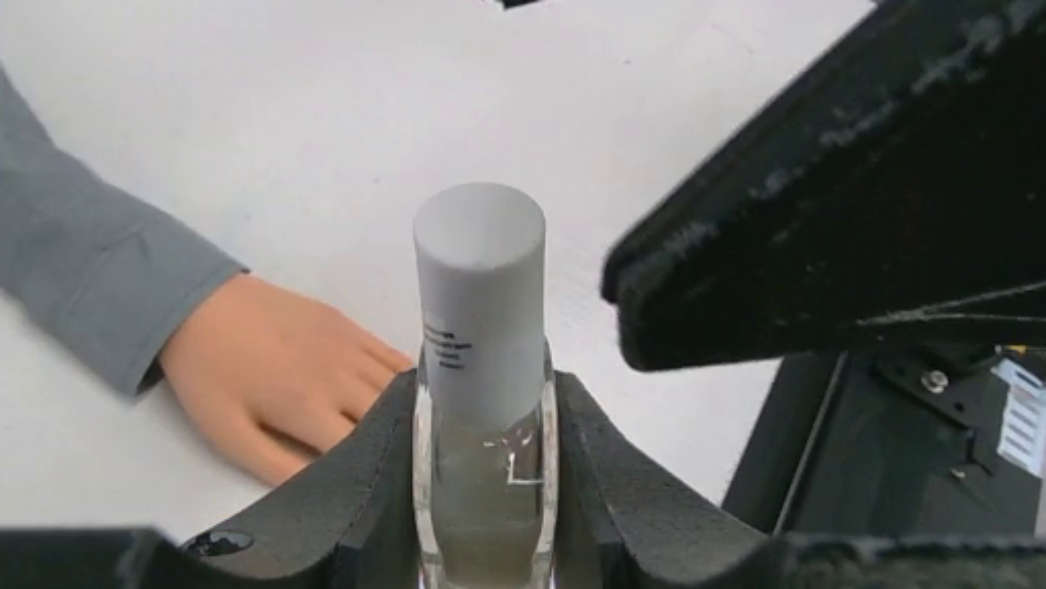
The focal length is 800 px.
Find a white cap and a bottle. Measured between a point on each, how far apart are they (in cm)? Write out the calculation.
White cap: pixel (479, 234), depth ≈ 8.9 cm
Bottle: pixel (487, 405), depth ≈ 10.3 cm
Offset across the image ≈ 2.1 cm
Depth offset = 10.3 - 8.9 = 1.4 cm
Total distance = √(offset across the image² + depth offset²) = √(2.1² + 1.4²) = 2.5 cm
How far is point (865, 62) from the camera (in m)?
0.05
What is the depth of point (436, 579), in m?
0.11
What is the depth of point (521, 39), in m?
0.55
